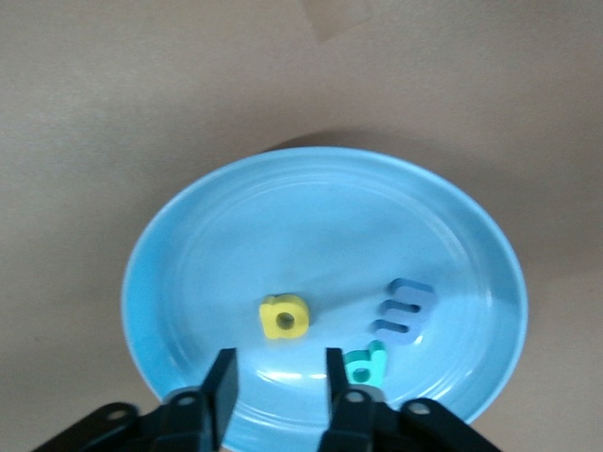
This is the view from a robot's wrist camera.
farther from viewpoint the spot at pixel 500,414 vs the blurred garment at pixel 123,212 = not found
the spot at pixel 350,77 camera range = 15.3 centimeters
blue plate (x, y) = 311,216
